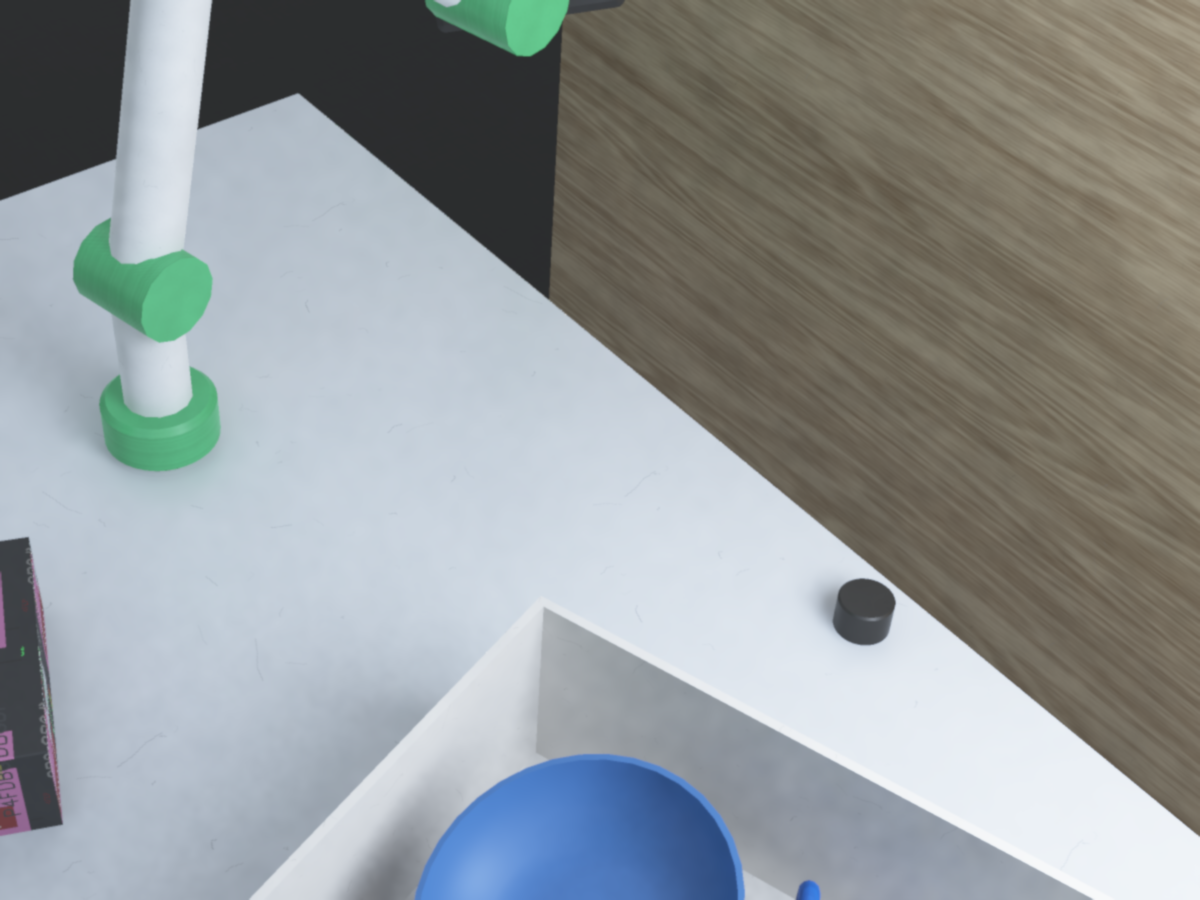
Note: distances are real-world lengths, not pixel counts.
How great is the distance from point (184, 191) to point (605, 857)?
1.515 ft

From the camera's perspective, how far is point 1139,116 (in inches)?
48.59

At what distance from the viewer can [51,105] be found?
2.75 meters

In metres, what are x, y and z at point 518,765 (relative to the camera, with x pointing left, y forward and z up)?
(0.044, 1.043, -0.169)

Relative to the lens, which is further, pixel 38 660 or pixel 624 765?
pixel 38 660

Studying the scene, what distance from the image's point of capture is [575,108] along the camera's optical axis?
173.0 cm

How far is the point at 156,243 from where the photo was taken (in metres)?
1.11

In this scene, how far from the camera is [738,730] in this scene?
944 mm

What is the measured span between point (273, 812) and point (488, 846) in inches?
6.81

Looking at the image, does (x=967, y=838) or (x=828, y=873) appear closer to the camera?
(x=967, y=838)

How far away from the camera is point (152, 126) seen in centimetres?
107.2

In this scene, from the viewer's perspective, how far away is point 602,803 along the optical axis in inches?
35.46

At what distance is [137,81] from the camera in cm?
106.2

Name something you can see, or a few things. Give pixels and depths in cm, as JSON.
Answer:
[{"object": "cylinder", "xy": [864, 611], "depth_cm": 111.9}]

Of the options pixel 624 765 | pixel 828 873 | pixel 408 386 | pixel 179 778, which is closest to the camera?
pixel 624 765

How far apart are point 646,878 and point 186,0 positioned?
1.709 feet

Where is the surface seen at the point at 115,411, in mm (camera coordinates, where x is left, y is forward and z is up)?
(297, 1192, 24)

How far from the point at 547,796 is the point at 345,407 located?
0.43 m
